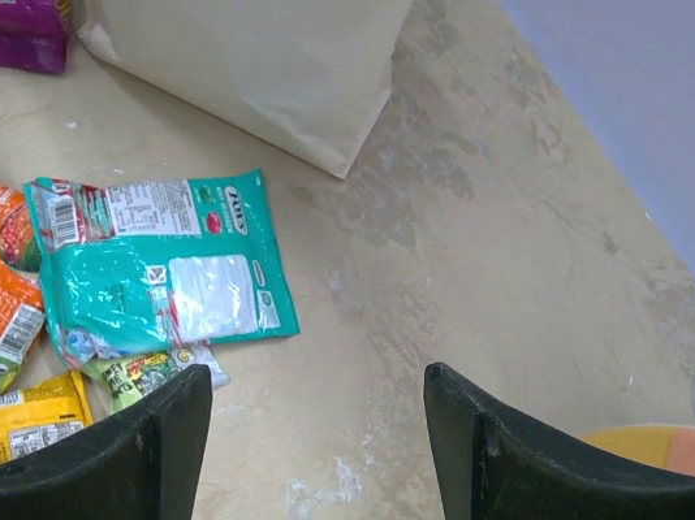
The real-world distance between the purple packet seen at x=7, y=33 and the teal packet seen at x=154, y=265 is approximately 220 millimetres.
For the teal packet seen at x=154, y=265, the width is 166 millimetres.
